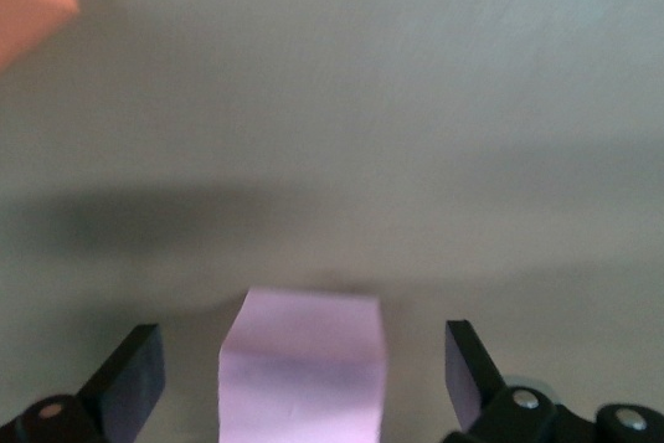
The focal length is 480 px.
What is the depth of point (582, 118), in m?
0.22
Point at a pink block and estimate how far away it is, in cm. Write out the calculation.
Location: (303, 356)
Edges: (220, 369), (385, 369)
Span in pixels = 385 − 220 = 165 px
Real span ≈ 5.6 cm
Distance = focal length × real span ÷ span in pixels = 480 × 5.6 ÷ 165 = 16.3 cm
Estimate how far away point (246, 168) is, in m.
0.23
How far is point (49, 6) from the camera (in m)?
0.20
